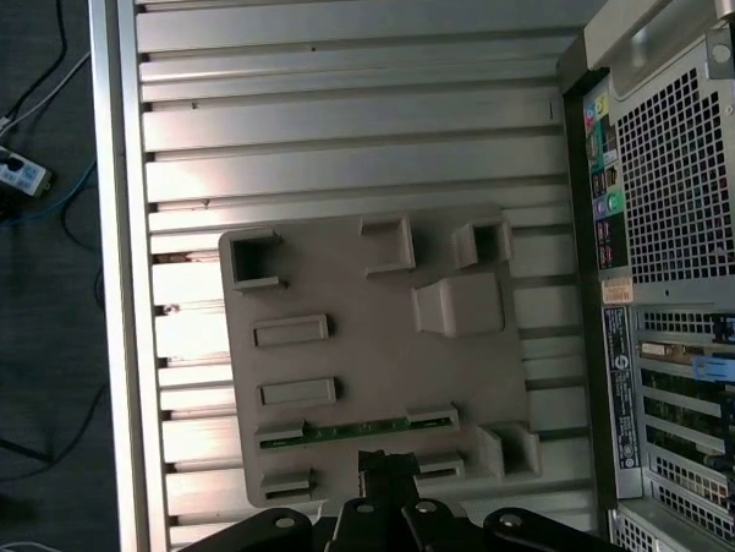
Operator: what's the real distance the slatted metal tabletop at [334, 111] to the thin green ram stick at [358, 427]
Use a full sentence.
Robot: A string stretched from the slatted metal tabletop at [334, 111] to the thin green ram stick at [358, 427] would measure 24.2 centimetres.
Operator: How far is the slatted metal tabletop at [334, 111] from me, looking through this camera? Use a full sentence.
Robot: The estimated depth of the slatted metal tabletop at [334, 111] from the camera is 38.1 centimetres.
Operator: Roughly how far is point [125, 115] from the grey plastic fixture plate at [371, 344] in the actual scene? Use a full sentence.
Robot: The direct distance between point [125, 115] and the grey plastic fixture plate at [371, 344] works out to 26.0 centimetres.
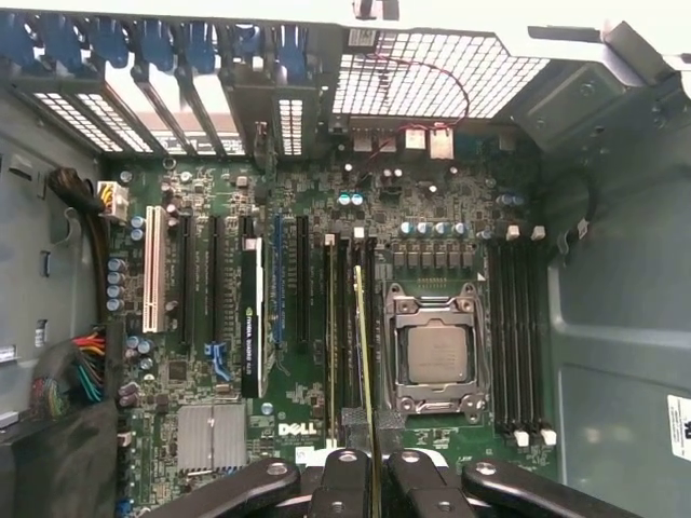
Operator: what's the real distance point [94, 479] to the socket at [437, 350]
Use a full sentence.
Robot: A string stretched from point [94, 479] to the socket at [437, 350] would measure 22.6 centimetres.
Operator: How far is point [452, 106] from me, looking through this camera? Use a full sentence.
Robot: The estimated depth of point [452, 106] from the camera is 27.7 centimetres.
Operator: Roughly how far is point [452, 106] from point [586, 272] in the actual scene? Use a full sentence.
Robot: The direct distance between point [452, 106] and point [586, 272] works out to 14.5 centimetres.
